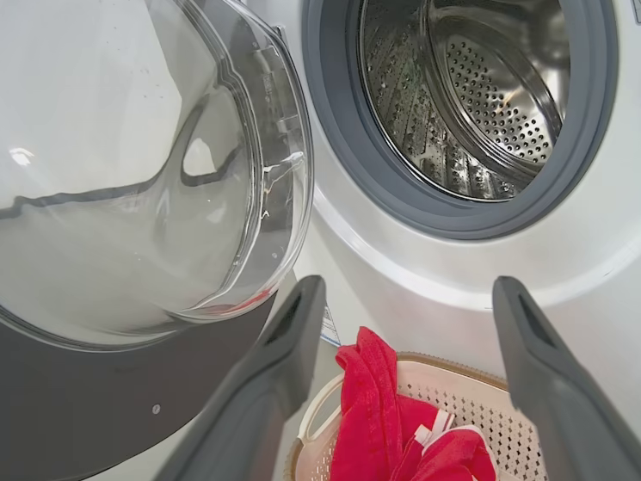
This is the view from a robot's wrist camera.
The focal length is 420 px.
Am I right that the spot at (430, 257) is closer to the camera than the spot at (118, 438), or not? Answer yes or no. No.
I need the actual distance from the spot at (493, 224) to the spot at (430, 257), not the on-screen one. In mm, please. 106
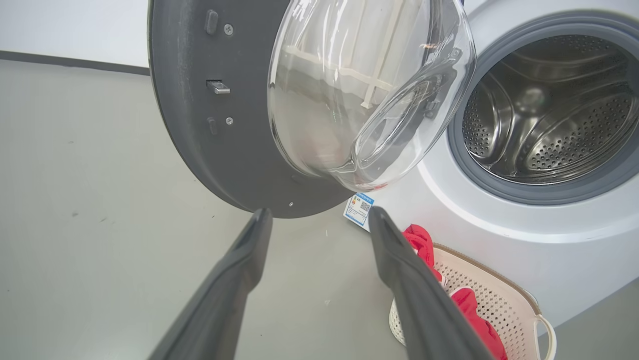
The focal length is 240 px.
I need the actual distance from the spot at (460, 229) to the spot at (466, 187), not the on-screen one. In mm, please. 109
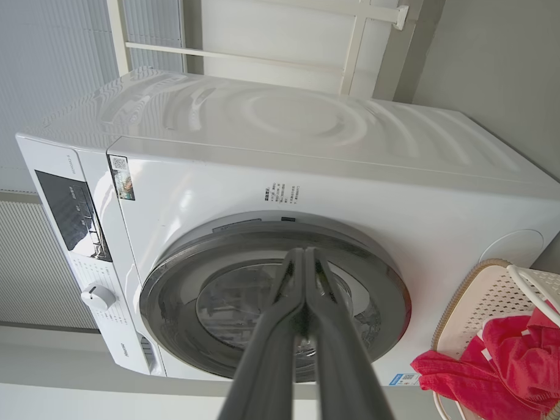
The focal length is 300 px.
I need the actual distance from the spot at (532, 394) to the spot at (559, 345), not the on-screen one. In mm, please. 79
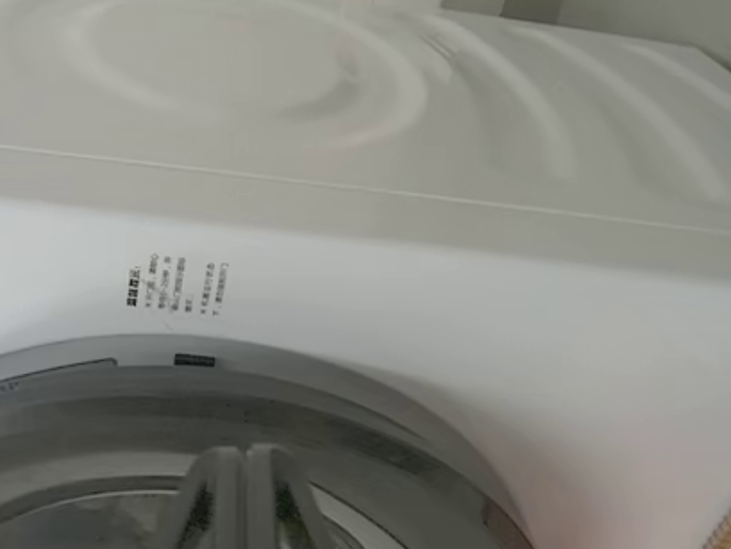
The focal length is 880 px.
I need the actual distance from the spot at (506, 143) to the spot at (217, 167), not the on-screen one. In mm, please. 192
